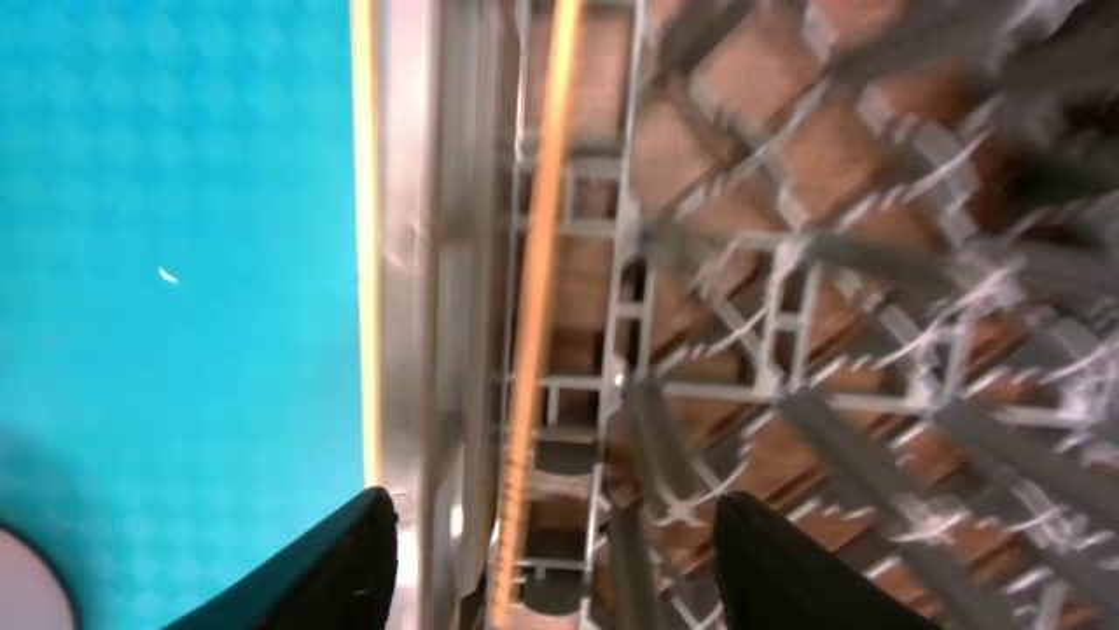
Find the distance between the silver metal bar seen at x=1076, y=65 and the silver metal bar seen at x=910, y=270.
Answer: ~2.8 in
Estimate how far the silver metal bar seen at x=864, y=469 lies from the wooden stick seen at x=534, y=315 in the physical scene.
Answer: ~4.1 in
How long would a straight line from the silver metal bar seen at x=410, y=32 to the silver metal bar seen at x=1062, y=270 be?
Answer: ~8.2 in
